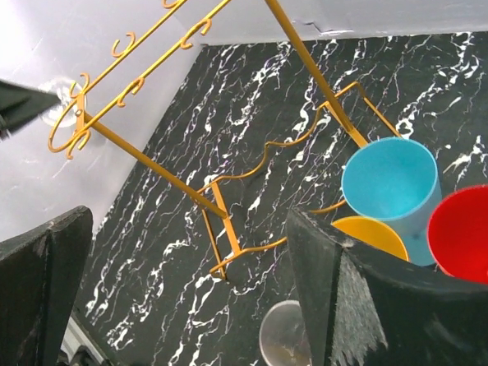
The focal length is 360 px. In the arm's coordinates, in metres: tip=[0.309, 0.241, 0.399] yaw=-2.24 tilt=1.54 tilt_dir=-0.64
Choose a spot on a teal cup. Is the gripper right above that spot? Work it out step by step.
Teal cup: at (390, 181)
Spot straight below the gripper: (397, 354)
Offset right in the image ≈ 0.065 m
Offset up in the image ≈ 0.144 m
Image right, in the arm's axes = (cos(yaw), sin(yaw)) = (cos(-2.24), sin(-2.24)) = (-0.620, -0.784)
Image up, in the arm's axes = (-sin(yaw), cos(yaw)) = (0.784, -0.620)
Move = offset right · image right + offset up · image up = 0.065 · (-0.620, -0.784) + 0.144 · (0.784, -0.620) = (0.073, -0.140) m
New position = tip + move = (0.309, 0.241) + (0.073, -0.140) = (0.382, 0.101) m
Length of the move = √(0.073² + (-0.140)²) = 0.158 m
Lined up (within 0.02 m)? 0.158 ≥ 0.02, so no
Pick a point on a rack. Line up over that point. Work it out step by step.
Rack: at (83, 125)
Spot straight below the gripper: (397, 354)
Offset right in the image ≈ -0.176 m
Offset up in the image ≈ 0.191 m
Image right, in the arm's axes = (cos(yaw), sin(yaw)) = (cos(-2.24), sin(-2.24)) = (-0.620, -0.784)
Image up, in the arm's axes = (-sin(yaw), cos(yaw)) = (0.784, -0.620)
Move = offset right · image right + offset up · image up = -0.176 · (-0.620, -0.784) + 0.191 · (0.784, -0.620) = (0.259, 0.020) m
New position = tip + move = (0.309, 0.241) + (0.259, 0.020) = (0.568, 0.261) m
Length of the move = √(0.259² + 0.020²) = 0.260 m
Lined up before moving (within 0.02 m)? 0.260 ≥ 0.02, so no
